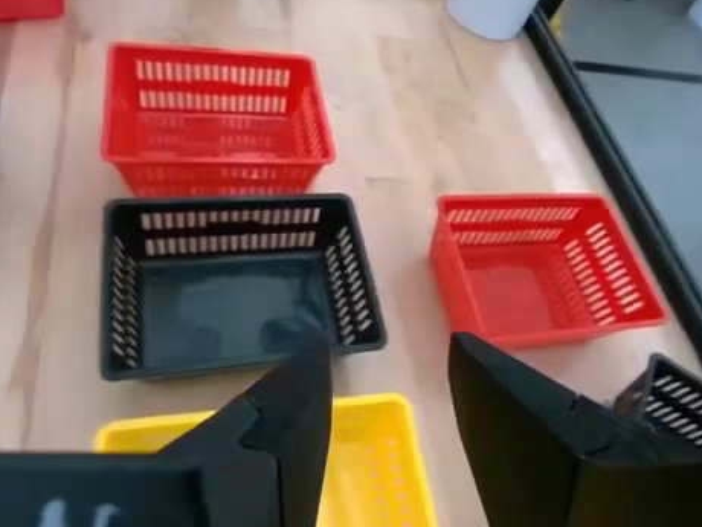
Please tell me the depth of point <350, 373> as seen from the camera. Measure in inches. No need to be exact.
The camera is 13 inches from point <350, 373>.
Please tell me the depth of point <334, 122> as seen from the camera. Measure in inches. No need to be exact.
The camera is 17 inches from point <334, 122>.
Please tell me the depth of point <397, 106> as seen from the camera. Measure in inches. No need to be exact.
The camera is 19 inches from point <397, 106>.
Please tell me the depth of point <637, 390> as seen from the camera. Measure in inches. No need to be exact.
The camera is 13 inches from point <637, 390>.
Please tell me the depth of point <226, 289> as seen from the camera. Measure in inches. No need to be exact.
The camera is 13 inches from point <226, 289>.
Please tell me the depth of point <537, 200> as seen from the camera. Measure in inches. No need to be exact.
The camera is 15 inches from point <537, 200>.
